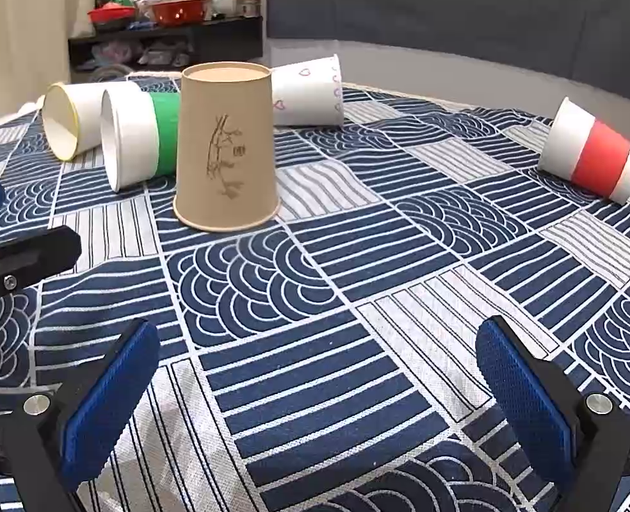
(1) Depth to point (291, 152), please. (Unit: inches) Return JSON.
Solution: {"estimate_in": 12.6}
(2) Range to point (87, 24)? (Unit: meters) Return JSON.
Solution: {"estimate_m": 1.056}
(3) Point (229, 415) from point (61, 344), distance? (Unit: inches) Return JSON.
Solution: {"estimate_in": 3.4}
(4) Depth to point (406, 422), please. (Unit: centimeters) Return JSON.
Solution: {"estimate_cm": 13.2}
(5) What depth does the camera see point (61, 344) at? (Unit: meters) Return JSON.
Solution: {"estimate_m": 0.147}
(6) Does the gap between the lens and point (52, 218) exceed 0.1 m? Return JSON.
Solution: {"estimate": true}
